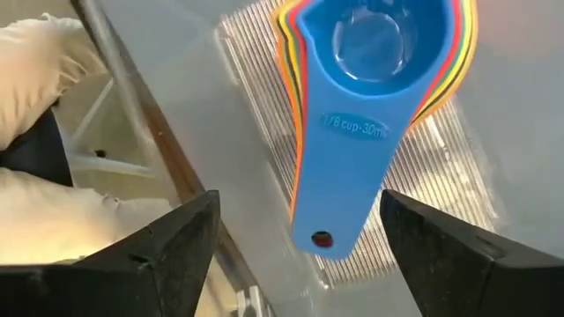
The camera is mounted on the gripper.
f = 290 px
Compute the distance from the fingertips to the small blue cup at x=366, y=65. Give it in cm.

5.5 centimetres.

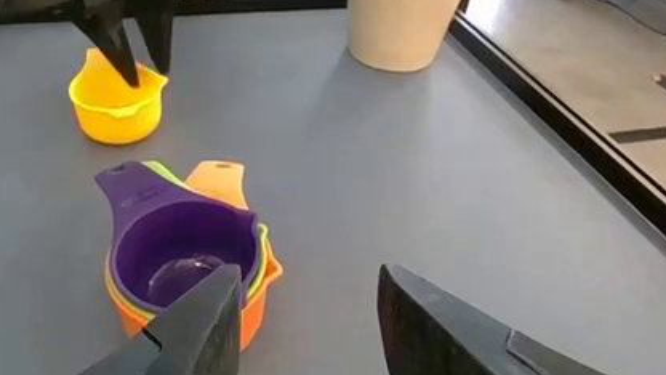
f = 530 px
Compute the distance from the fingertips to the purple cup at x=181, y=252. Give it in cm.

21.4 centimetres.

